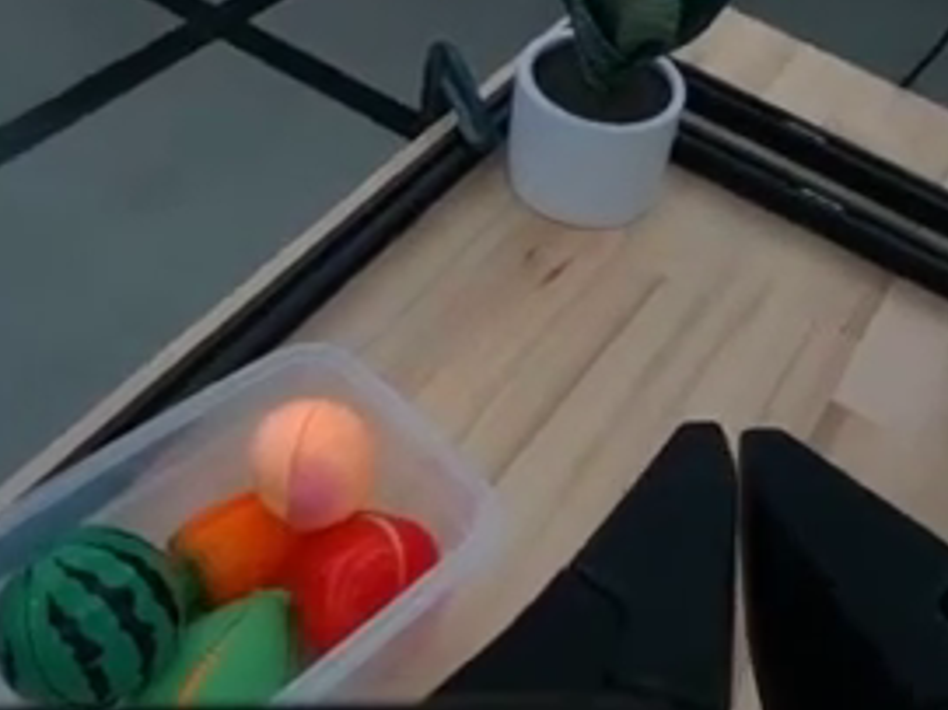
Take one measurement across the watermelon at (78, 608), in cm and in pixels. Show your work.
Actual size ≈ 5.6 cm
Endpoints: (33, 563), (152, 682)
Apparent size = √((152 - 33)² + (682 - 563)²) = 168 px
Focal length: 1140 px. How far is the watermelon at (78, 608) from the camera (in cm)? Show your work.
Depth = focal length × actual size / apparent size = 1140 × 5.6 / 168 = 38.0 cm
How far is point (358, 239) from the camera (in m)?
0.612
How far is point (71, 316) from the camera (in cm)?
160.8
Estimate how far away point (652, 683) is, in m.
0.061
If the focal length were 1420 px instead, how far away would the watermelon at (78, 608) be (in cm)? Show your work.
Depth = focal length × actual size / apparent size = 1420 × 5.6 / 168 = 47.3 cm
